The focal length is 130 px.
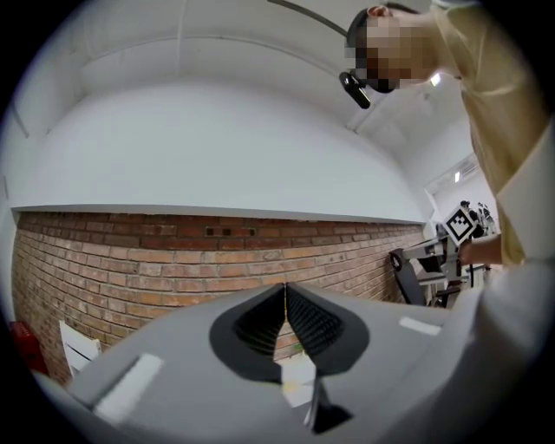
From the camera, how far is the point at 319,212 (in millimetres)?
627

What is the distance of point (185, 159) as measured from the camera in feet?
1.563

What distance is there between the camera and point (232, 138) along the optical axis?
0.618 meters

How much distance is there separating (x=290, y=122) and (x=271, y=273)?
1.086 metres

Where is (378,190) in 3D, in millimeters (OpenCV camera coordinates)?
(924, -278, 1026)

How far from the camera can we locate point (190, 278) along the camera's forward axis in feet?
1.461

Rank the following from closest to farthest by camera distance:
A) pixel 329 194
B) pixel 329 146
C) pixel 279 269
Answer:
pixel 279 269 → pixel 329 194 → pixel 329 146

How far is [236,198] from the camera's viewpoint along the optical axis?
1.634 ft

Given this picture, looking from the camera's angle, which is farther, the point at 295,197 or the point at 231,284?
the point at 295,197

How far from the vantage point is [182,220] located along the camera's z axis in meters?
0.515

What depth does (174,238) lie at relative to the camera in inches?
18.74

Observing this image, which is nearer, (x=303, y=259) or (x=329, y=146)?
(x=303, y=259)

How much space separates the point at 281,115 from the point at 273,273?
1.158 metres

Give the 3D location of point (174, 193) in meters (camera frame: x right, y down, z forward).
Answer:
(-0.396, -0.100, 0.411)

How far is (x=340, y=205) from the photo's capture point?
2.336ft

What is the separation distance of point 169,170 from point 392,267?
5.524ft

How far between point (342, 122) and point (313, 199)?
5.404 ft
